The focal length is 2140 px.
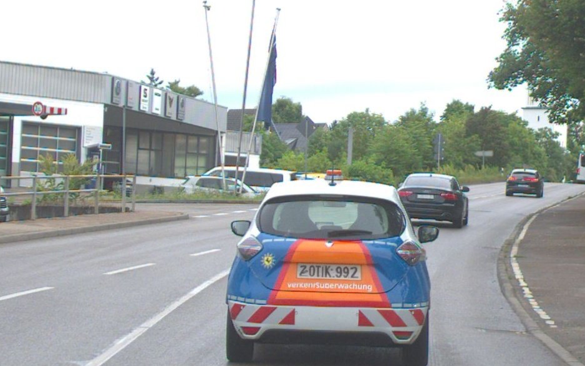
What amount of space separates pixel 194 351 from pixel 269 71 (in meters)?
55.7

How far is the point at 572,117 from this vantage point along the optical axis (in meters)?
76.2

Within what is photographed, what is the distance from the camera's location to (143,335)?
19.7 m

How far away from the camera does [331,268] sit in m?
16.9

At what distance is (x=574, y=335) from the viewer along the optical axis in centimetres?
2171

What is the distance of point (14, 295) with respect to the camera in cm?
2365

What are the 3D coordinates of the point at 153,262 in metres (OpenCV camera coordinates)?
(-2.01, 1.15, 31.07)

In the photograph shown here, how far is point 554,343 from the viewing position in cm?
2082

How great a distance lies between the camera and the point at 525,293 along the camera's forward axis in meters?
28.7

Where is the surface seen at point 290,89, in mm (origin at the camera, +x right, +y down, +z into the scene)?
(-71, -3280, 75303)

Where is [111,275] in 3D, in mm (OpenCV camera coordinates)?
(-2337, 1180, 27709)

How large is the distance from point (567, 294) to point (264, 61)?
4552 centimetres

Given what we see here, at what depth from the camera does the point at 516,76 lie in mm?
72274

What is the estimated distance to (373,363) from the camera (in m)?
17.6
